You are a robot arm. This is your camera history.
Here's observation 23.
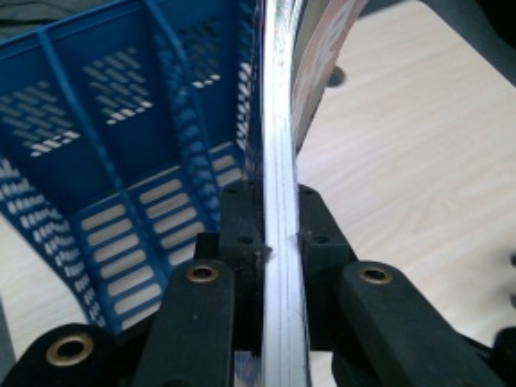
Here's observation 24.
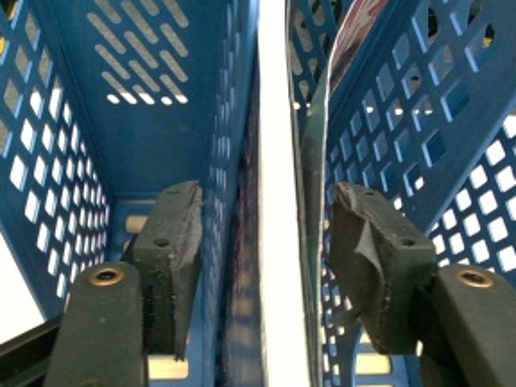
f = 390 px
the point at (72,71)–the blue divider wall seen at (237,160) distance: 13.4 cm
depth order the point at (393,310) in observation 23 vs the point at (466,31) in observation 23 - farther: the point at (466,31) in observation 23
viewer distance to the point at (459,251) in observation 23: 51.3 cm
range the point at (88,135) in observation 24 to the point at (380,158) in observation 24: 18.1 cm
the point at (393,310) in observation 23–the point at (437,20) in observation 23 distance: 77.4 cm
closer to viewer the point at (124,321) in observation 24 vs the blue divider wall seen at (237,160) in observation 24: the point at (124,321) in observation 24
